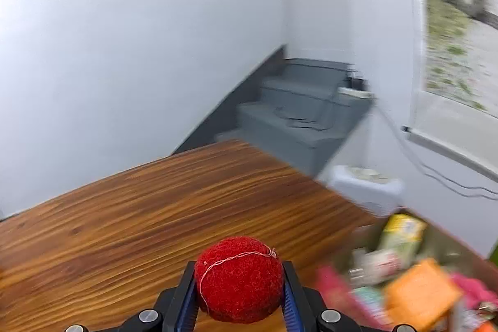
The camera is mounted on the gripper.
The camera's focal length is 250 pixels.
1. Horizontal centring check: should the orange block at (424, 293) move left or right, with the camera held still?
Left.
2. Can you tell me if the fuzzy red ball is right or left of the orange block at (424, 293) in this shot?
Left.
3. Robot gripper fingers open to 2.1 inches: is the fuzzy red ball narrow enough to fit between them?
Yes.
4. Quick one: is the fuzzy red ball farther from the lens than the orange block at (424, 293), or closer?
Closer.
